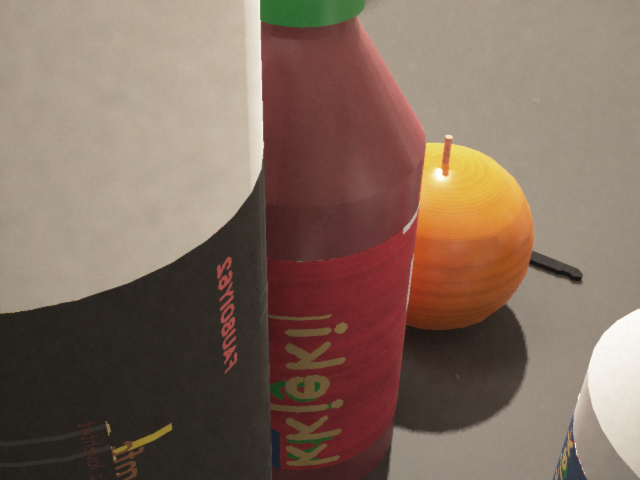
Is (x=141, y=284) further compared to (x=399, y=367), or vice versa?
(x=399, y=367)

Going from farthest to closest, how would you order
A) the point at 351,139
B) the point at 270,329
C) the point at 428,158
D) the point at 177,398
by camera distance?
the point at 428,158 > the point at 270,329 > the point at 351,139 > the point at 177,398

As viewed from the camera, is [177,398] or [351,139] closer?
[177,398]

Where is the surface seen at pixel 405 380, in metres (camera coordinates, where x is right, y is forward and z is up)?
(0.031, 0.299, -0.050)

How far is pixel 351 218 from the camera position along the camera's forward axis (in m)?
0.20

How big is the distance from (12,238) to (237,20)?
0.04 metres

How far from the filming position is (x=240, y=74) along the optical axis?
113 millimetres

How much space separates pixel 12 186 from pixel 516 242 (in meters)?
0.22

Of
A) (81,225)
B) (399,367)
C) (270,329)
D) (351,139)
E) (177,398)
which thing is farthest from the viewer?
(399,367)

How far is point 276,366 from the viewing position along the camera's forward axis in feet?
0.73

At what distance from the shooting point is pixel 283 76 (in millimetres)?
187

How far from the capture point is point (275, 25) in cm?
18.5

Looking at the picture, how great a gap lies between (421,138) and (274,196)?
0.04 meters

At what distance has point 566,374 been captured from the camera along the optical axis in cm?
30.3

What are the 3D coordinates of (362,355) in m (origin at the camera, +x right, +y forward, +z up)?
(0.012, 0.227, -0.031)

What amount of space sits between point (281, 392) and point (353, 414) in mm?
25

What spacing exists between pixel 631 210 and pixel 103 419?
0.32m

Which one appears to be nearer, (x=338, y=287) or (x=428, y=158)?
(x=338, y=287)

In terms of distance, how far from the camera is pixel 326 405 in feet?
0.77

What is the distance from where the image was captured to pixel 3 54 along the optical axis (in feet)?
0.28

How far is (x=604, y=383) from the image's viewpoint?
0.530 ft

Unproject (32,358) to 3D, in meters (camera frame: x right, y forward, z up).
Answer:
(-0.038, 0.111, -0.016)

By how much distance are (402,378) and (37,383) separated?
0.20 metres
